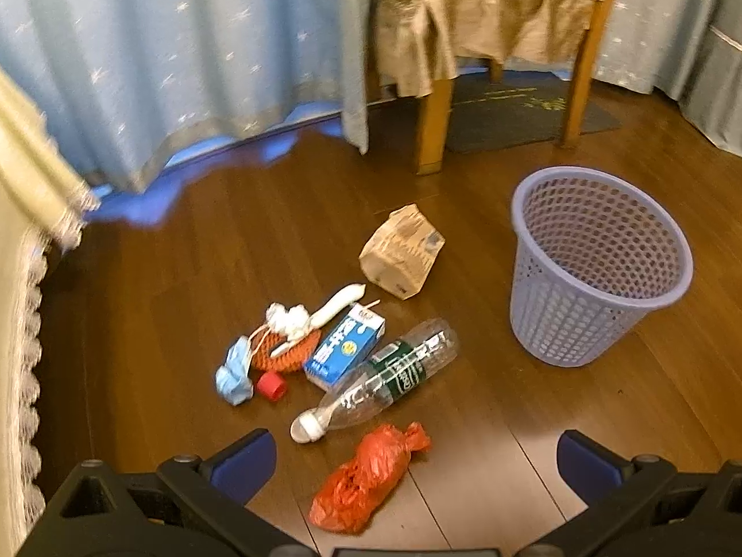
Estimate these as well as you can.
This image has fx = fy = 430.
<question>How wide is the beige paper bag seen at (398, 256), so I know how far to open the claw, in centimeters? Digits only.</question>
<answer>9.5</answer>
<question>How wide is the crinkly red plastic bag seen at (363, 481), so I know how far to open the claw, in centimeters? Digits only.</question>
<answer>5.8</answer>
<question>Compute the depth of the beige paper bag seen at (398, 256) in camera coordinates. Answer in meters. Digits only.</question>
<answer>0.601</answer>
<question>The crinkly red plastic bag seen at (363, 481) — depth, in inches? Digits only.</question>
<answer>17.3</answer>
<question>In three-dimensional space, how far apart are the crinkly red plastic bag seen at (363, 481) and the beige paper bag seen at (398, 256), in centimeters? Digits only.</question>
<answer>31.5</answer>
